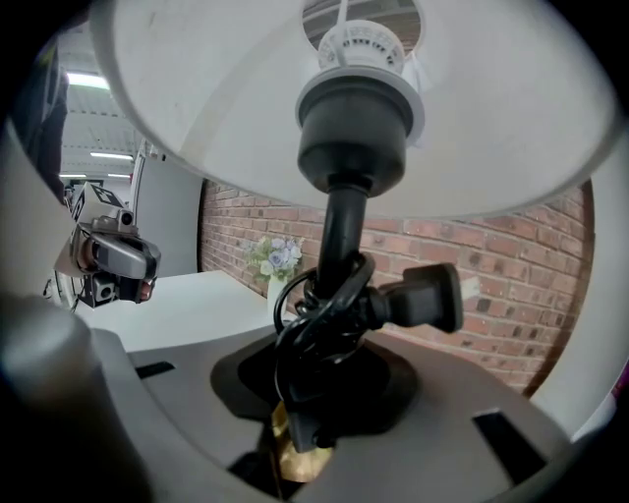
Question: Is pixel (438, 247) at less than 600 mm from the camera?
Answer: yep

Question: Estimate the camera's range to pixel (299, 252). No need to be exact.
Answer: about 515 mm

Question: checking depth order, pixel (203, 239) or pixel (434, 224) nearer the camera?
Answer: pixel (434, 224)

Question: How far is pixel (253, 307) from where the picture was taken? No need to be exact.
Answer: about 598 mm

Question: If you measured from the camera, how much farther would pixel (246, 234) be than pixel (420, 261)? No need to be exact.
Answer: about 400 mm

